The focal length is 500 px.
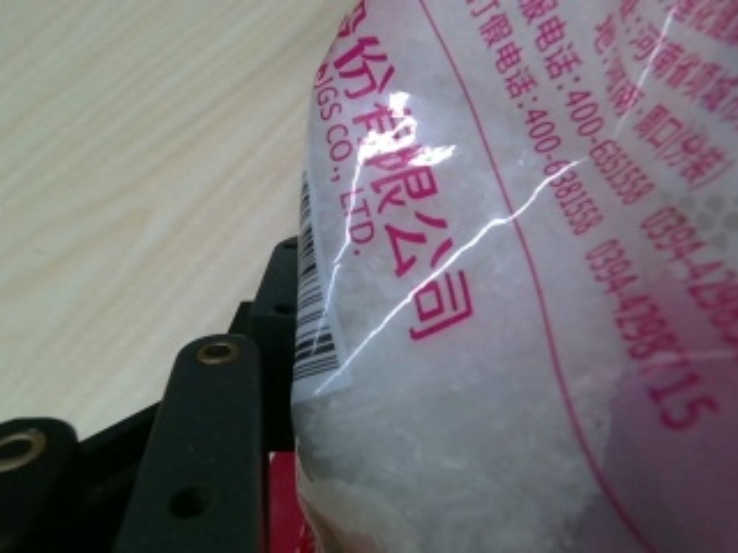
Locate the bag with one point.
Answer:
[568, 286]

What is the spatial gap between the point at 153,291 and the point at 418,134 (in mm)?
108

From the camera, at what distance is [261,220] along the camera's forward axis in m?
0.172

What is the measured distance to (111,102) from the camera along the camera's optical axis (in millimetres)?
207

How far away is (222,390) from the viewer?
0.067 metres

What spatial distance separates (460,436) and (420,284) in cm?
2.6

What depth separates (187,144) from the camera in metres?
0.192

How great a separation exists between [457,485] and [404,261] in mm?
36

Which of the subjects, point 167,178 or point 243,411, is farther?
point 167,178

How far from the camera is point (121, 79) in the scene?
0.213 m

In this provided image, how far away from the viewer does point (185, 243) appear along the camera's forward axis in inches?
6.65

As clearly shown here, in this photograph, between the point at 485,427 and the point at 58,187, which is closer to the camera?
the point at 485,427

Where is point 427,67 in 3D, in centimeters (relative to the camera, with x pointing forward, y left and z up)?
(9.6, -1.1, 4.0)

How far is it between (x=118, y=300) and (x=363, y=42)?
113 mm

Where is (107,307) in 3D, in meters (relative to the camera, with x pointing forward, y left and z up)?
(0.159, 0.084, -0.010)

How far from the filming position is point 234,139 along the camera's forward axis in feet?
0.627

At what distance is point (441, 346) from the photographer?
7.5 centimetres

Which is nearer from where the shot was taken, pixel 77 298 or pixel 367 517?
pixel 367 517
